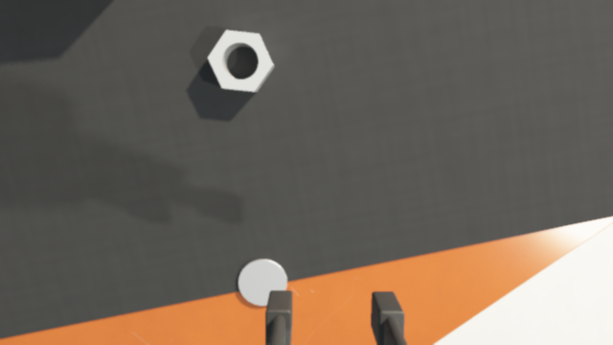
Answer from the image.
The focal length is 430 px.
> Calculate the end-effector-frame translation, excluding approach, that aligns the gripper with the nut. A rough figure will do.
5 cm to the left, 10 cm up.
> Calculate the end-effector-frame translation, excluding approach, that aligns the gripper with the point at (442,25). A rough figure will do.
6 cm to the right, 11 cm up.
> Calculate the end-effector-frame translation, excluding approach, that aligns the gripper with the point at (38,126). A rough figure will do.
14 cm to the left, 6 cm up.
> Calculate the end-effector-frame translation, excluding approach, that aligns the gripper with the point at (569,144). A rough figure will do.
13 cm to the right, 5 cm up.
> So is the coin left of the fingers, or right of them?
Left.
